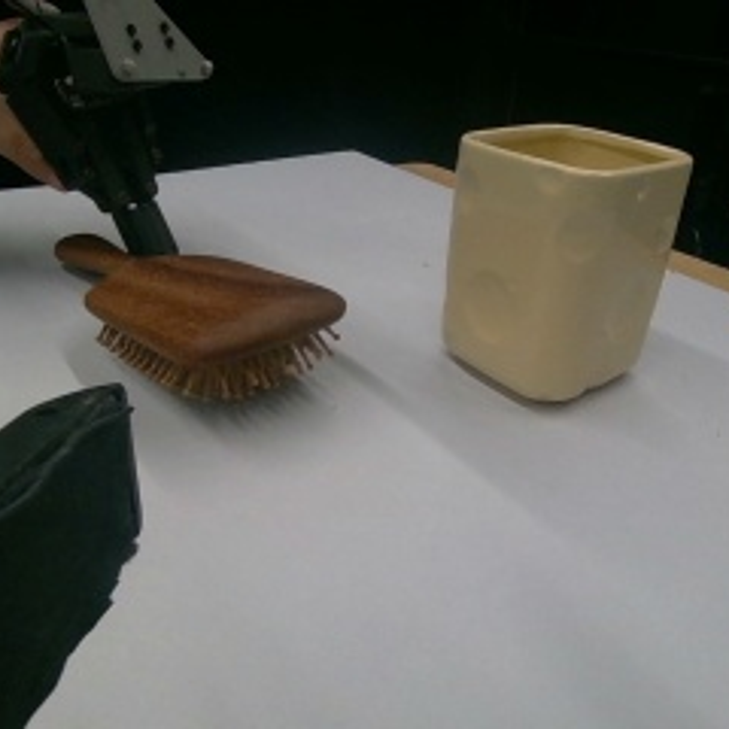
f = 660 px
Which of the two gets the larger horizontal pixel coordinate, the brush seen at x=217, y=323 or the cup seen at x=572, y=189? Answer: the cup
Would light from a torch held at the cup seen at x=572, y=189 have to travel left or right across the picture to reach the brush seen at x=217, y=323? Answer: left
